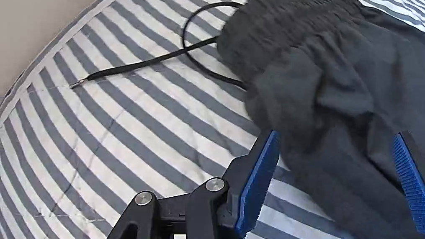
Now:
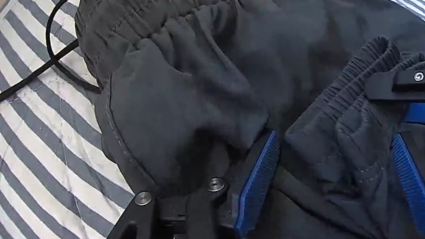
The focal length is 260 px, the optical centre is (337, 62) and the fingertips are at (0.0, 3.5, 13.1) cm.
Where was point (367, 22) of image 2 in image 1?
[422, 54]
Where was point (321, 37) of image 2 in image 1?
[396, 63]
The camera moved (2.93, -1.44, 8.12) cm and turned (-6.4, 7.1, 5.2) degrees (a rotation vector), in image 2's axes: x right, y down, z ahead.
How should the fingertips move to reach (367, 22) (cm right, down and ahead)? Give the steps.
Match in image 1: (422, 54)
Lens distortion: too large to triangulate
Depth ≈ 18.8 cm
Right of the camera = (x - centre x) · depth / focal length = (367 - 337) · 18.8 / 260 = 2.2 cm
Down from the camera = (y - centre y) · depth / focal length = (22 - 62) · 18.8 / 260 = -2.9 cm
Offset = (right, down, depth) - fingertips = (2.2, -2.9, 18.8) - (0.0, 3.5, 13.1) = (2.2, -6.4, 5.7) cm
Between the fingers? no
